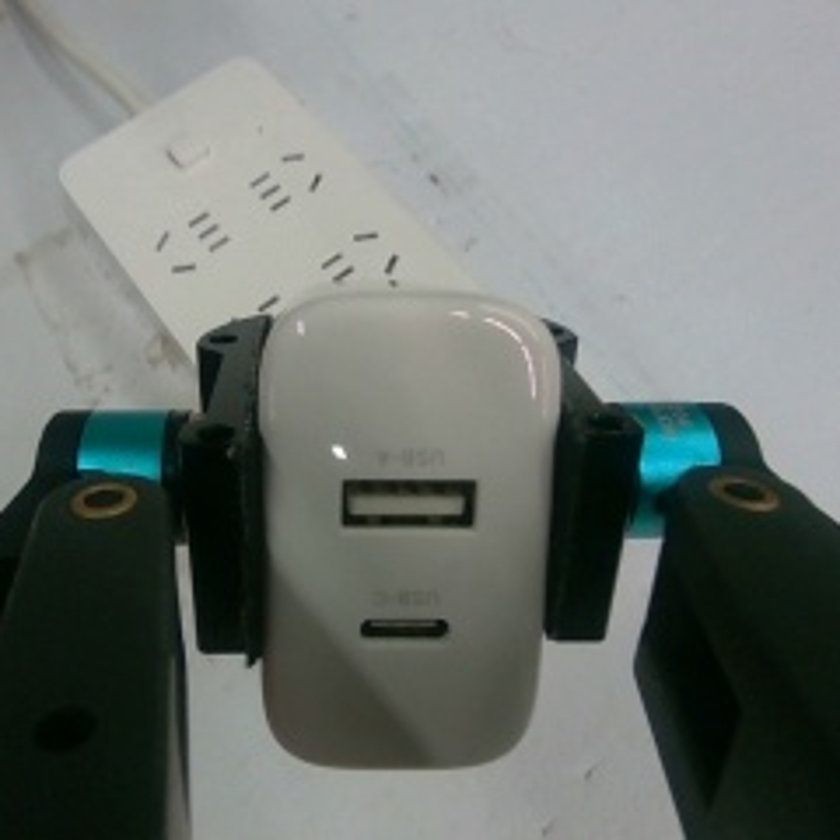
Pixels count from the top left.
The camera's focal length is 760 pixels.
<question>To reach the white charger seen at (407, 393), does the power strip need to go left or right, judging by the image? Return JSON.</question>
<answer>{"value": "right"}</answer>
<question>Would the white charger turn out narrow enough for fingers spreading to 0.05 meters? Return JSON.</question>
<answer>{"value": true}</answer>
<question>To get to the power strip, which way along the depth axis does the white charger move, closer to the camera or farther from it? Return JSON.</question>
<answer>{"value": "farther"}</answer>
